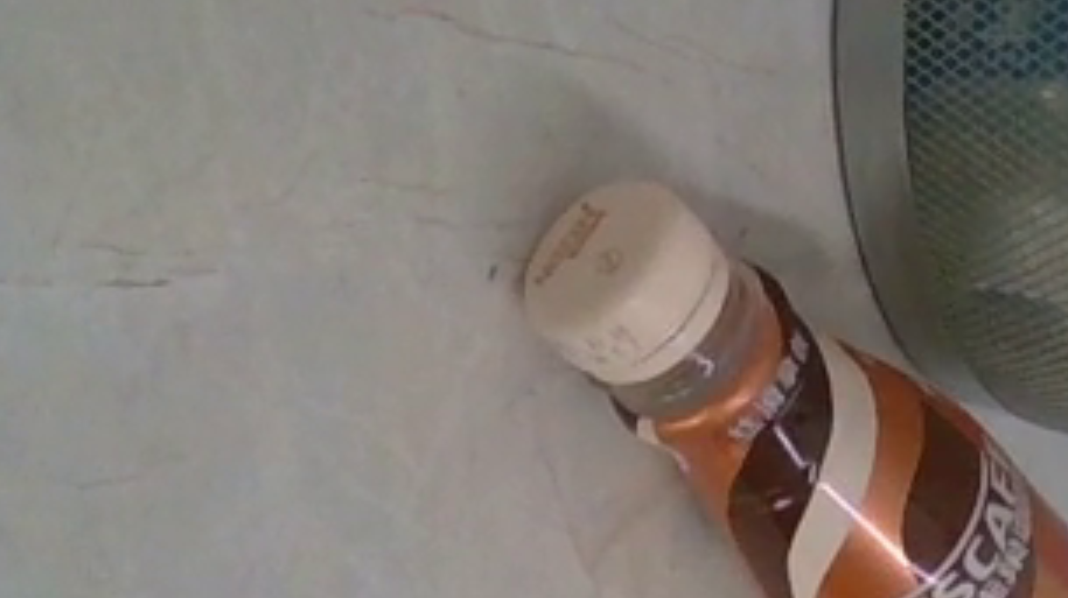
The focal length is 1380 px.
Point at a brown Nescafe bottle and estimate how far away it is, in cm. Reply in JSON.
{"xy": [898, 540], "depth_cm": 25.5}
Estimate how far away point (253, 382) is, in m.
0.202
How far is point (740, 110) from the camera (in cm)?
28.0
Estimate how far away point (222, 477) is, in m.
0.201
